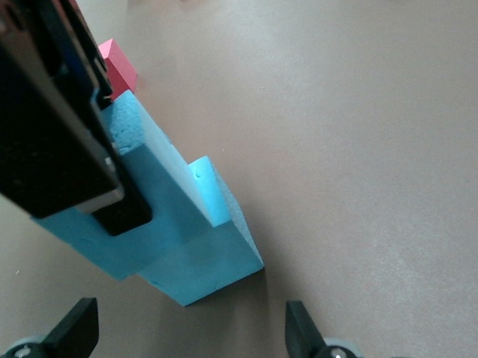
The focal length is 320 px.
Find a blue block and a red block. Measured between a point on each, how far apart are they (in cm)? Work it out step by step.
Blue block: pixel (196, 247), depth ≈ 17.6 cm
Red block: pixel (120, 72), depth ≈ 42.7 cm
Offset across the image ≈ 22.4 cm
Depth offset = 42.7 − 17.6 = 25.1 cm
Straight-line distance = √(offset across the image² + depth offset²) = √(22.4² + 25.1²) = 33.6 cm
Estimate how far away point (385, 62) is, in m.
0.28
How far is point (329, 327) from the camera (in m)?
0.17
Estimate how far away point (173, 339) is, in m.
0.20
